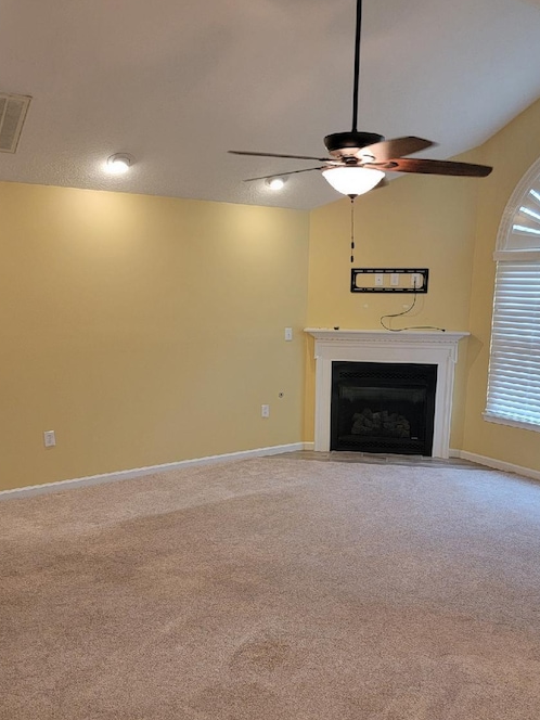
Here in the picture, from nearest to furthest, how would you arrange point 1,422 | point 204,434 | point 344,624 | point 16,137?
point 344,624
point 16,137
point 1,422
point 204,434

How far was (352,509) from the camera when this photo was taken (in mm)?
4315

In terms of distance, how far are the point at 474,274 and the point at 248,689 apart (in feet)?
13.7

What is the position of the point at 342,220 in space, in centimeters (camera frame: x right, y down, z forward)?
(68, -130, 567)

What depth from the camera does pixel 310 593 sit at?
10.1ft

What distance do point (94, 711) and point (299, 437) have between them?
394 cm

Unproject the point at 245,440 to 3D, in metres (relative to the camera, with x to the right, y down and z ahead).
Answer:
(-0.23, 0.77, 5.67)

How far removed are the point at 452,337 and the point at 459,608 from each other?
3.01 metres

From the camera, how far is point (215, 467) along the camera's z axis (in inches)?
211

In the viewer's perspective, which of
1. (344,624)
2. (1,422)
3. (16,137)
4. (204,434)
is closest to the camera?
(344,624)

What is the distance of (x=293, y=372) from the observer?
19.3 ft

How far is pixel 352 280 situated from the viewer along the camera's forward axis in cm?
570

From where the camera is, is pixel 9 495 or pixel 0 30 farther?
pixel 9 495

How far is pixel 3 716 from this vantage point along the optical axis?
7.23 feet

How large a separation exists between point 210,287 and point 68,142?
67.6 inches

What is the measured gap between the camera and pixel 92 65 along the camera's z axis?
326 centimetres

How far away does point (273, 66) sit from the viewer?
3610mm

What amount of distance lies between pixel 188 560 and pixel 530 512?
2.48 m

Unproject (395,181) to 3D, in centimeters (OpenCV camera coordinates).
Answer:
(115, -162, 554)

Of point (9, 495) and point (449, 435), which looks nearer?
point (9, 495)

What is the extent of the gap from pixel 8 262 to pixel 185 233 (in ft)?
4.65

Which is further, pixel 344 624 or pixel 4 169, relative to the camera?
pixel 4 169

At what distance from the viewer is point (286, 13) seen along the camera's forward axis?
127 inches
